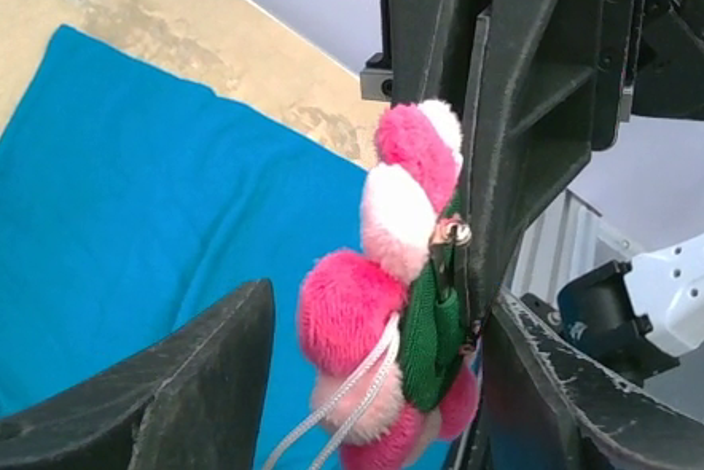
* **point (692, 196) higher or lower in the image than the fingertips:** higher
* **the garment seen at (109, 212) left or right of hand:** left
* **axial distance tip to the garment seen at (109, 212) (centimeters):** 23
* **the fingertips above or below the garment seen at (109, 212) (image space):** below
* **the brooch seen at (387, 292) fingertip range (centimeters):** 4
